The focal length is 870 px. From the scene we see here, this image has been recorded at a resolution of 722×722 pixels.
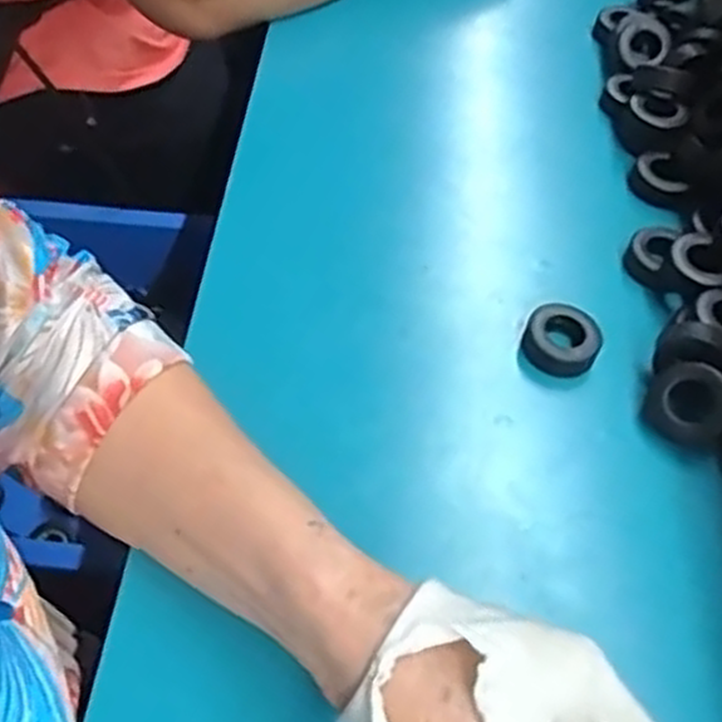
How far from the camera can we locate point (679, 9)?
0.619 metres

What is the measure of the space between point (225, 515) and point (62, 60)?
563mm

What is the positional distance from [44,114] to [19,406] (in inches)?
19.48

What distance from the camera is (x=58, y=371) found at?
1.165 feet

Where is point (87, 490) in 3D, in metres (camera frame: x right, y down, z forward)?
(-0.114, 0.053, 0.360)

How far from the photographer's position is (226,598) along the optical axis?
33.3 cm

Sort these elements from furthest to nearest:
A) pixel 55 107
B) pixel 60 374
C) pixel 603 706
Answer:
pixel 55 107 > pixel 60 374 > pixel 603 706

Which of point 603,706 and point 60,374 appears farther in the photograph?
point 60,374

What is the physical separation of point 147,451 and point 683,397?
253 mm

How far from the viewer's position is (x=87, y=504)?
14.35 inches

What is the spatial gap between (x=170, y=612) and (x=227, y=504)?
0.070m

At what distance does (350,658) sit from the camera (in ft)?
0.939

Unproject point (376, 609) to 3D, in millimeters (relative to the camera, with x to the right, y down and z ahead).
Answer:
(4, 80, 290)

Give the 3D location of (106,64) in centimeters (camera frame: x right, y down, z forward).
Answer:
(-22.7, -26.4, 75.0)

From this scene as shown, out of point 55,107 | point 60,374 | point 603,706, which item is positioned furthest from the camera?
point 55,107

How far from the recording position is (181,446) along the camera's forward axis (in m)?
0.336

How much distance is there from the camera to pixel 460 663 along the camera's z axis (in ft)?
0.907

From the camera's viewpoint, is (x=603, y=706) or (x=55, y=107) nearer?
(x=603, y=706)

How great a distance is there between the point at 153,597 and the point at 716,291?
313mm

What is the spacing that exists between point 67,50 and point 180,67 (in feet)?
0.371

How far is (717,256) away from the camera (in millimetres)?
466

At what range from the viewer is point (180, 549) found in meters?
0.340
